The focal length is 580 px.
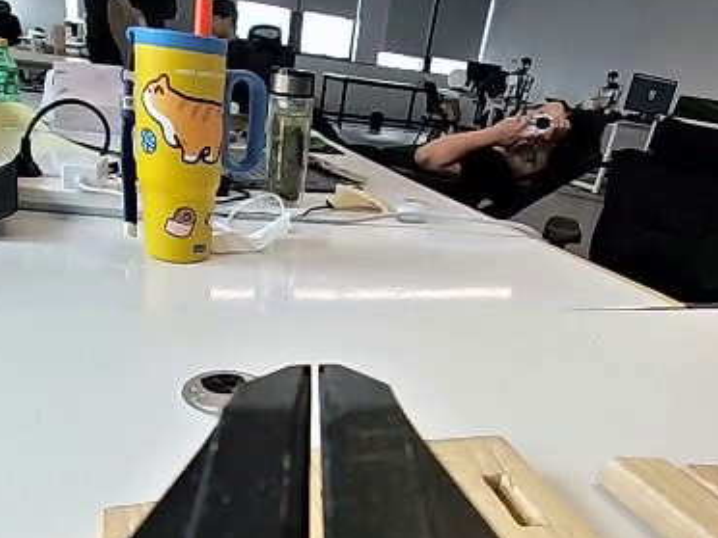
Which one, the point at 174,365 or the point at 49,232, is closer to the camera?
the point at 174,365

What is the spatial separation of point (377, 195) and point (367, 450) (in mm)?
977

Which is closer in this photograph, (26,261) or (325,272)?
(26,261)

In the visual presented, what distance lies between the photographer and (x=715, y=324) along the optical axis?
0.630m

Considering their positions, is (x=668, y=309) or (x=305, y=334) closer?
(x=305, y=334)

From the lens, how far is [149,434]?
11.96 inches

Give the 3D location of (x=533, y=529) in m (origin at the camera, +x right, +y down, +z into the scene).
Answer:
(0.076, 0.113, 0.249)

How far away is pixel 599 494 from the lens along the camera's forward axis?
0.321m

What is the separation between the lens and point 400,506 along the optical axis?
2.47 inches

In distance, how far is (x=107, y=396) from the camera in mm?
332

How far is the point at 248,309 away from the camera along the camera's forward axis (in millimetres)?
489

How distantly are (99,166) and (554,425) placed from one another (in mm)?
576

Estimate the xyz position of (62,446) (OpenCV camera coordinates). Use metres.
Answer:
(-0.154, 0.092, 0.283)

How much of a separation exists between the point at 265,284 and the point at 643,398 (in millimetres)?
328

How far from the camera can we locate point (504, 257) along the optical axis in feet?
2.541

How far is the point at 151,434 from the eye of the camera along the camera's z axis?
11.97 inches

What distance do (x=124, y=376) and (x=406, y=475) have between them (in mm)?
330

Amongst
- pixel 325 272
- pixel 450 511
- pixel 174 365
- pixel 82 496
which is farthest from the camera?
pixel 325 272

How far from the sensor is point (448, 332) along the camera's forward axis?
509 mm

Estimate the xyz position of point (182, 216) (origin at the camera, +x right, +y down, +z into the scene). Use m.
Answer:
(-0.173, -0.050, 0.569)

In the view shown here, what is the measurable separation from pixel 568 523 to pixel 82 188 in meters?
0.632

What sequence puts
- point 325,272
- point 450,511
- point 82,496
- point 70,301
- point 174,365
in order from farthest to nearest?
1. point 325,272
2. point 70,301
3. point 174,365
4. point 82,496
5. point 450,511

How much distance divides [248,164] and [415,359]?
0.304m
